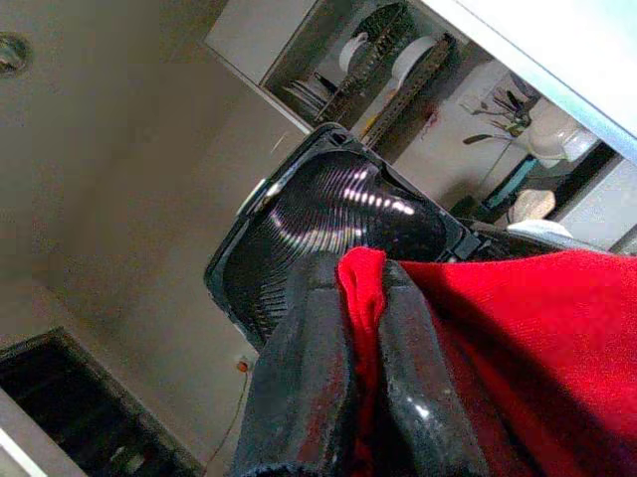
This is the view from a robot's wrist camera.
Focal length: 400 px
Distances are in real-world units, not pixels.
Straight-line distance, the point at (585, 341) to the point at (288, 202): 80.1 centimetres.
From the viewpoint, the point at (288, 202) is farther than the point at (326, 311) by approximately 79.7 centimetres.
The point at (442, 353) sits 6.1 centimetres from the camera.
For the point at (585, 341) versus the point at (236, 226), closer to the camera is the point at (585, 341).
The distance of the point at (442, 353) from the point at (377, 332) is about 1.1 centimetres.
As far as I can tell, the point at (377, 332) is 6.7 centimetres from the camera.
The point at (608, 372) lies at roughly 7.6 centimetres from the camera.
